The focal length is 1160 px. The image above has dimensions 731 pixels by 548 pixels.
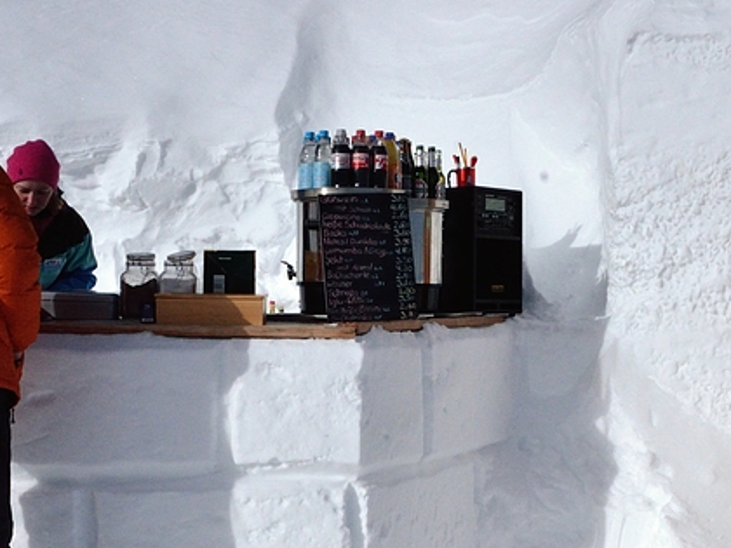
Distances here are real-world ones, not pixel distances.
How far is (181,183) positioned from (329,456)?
8.16 ft

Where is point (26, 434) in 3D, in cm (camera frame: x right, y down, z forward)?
(-96, 46, 338)

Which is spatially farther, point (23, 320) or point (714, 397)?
point (714, 397)

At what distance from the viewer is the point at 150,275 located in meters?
3.51

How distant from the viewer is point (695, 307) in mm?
4238

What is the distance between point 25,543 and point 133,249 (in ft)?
7.46

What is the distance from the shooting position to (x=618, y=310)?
4.39m

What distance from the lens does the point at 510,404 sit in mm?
4315

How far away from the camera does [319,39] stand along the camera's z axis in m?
6.24

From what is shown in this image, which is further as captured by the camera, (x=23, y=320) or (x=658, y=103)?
(x=658, y=103)

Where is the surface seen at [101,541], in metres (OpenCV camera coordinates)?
(-0.76, 0.77, 3.38)

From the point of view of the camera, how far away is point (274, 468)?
3420 millimetres

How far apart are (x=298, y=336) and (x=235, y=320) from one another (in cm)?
19

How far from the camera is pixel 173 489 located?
3399mm

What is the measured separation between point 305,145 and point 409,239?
1.58ft

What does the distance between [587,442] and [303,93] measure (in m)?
2.54

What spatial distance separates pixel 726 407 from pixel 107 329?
7.29 feet

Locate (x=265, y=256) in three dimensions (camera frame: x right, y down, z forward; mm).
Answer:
(-459, -80, 5410)

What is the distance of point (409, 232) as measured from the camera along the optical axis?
3798mm

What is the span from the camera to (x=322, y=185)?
381 cm
